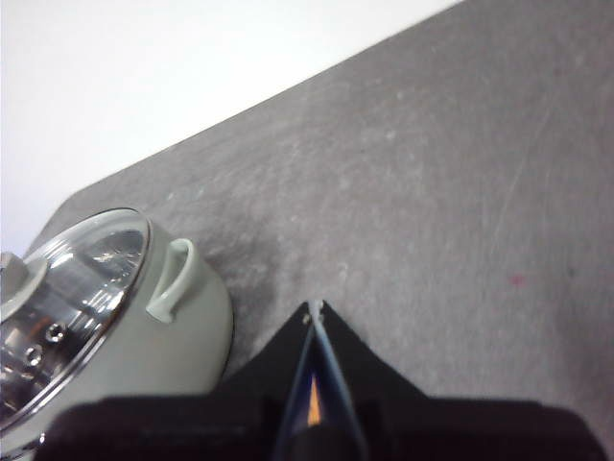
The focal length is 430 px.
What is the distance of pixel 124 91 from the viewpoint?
83.0 cm

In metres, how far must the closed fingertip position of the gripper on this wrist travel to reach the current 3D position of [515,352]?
0.222

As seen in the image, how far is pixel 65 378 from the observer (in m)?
0.304

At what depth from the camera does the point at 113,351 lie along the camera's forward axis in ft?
1.045

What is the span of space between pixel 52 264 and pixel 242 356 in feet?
0.765

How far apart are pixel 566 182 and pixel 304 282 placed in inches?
10.00

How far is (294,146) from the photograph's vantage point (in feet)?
2.119

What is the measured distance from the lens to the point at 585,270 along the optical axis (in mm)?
309

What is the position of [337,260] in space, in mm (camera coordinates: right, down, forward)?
(23, 33, 443)

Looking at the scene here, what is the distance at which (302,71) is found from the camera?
78.0 cm

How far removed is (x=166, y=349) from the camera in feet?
1.144

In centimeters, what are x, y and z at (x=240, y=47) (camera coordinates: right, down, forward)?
(-12.9, -31.5, 75.3)

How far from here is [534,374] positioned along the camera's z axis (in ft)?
0.932

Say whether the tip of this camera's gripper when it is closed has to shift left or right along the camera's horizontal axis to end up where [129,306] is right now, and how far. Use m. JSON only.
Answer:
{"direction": "left", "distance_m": 0.141}

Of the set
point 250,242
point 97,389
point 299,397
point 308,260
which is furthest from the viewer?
point 250,242

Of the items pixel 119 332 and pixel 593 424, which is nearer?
pixel 593 424

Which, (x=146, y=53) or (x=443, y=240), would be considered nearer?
(x=443, y=240)

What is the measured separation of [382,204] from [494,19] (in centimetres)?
33.5

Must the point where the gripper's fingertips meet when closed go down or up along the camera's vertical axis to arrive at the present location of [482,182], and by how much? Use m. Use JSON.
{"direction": "up", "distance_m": 0.070}

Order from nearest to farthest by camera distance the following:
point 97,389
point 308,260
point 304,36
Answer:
point 97,389, point 308,260, point 304,36

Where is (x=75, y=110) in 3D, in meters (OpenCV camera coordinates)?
(-0.478, -0.236, 0.868)

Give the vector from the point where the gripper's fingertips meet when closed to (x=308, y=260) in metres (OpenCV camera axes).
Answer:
(-0.007, 0.008, 0.331)

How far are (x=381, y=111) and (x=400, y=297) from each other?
0.302m

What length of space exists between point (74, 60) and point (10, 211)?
1.390 feet

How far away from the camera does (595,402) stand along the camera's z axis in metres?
0.257

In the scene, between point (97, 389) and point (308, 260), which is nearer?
point (97, 389)

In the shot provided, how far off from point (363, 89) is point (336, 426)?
619 millimetres
